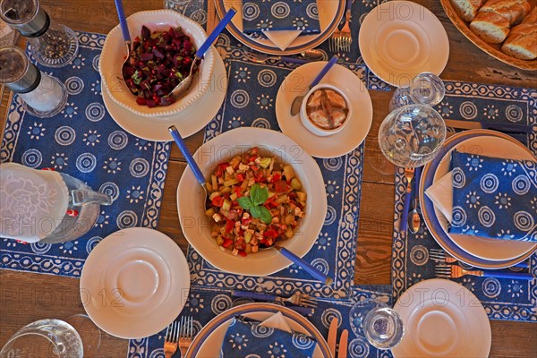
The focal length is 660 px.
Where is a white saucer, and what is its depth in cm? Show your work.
Position in the image: (177, 120)
Edges: (123, 128), (225, 95)
Apparent size = √((225 - 123)² + (128 - 95)²) = 107 px
Real size ≈ 17.6 cm
Distance = focal length · real size / apparent size = 660 · 17.6 / 107 = 108.6 cm
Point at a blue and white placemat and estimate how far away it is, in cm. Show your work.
Position in the image: (335, 173)
Edges: (240, 49), (322, 296)
Apparent size = √((322 - 240)² + (296 - 49)²) = 260 px
Real size ≈ 43.3 cm
Distance = focal length · real size / apparent size = 660 · 43.3 / 260 = 109.9 cm
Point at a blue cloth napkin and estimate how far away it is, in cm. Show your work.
Position in the image: (494, 197)
Edges: (451, 166), (536, 228)
Apparent size = √((536 - 451)² + (228 - 166)²) = 105 px
Real size ≈ 17.1 cm
Distance = focal length · real size / apparent size = 660 · 17.1 / 105 = 107.5 cm
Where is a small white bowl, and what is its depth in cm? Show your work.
Position in the image: (119, 53)
Edges: (100, 74), (212, 47)
Apparent size = √((212 - 100)² + (74 - 47)²) = 115 px
Real size ≈ 17.9 cm
Distance = focal length · real size / apparent size = 660 · 17.9 / 115 = 102.7 cm
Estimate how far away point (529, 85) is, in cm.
116.7
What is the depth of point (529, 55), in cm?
112.3
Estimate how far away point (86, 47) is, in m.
1.11
